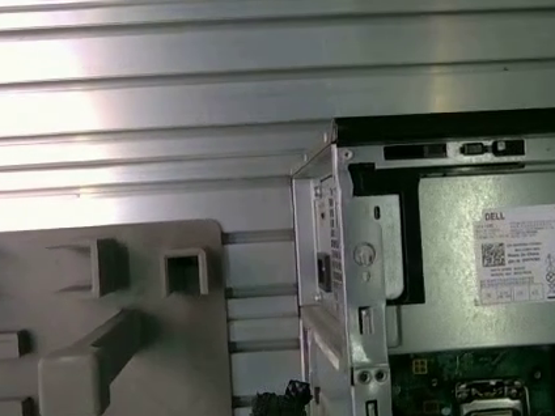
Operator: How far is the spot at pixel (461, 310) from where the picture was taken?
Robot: 0.229 metres
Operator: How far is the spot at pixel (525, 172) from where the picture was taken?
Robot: 0.234 metres
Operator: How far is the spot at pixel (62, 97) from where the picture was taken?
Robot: 0.373 metres
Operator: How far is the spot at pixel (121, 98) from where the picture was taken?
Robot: 0.376 metres
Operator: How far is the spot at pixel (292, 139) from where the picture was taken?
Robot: 0.385 metres
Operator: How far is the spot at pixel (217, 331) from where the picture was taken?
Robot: 0.370 metres
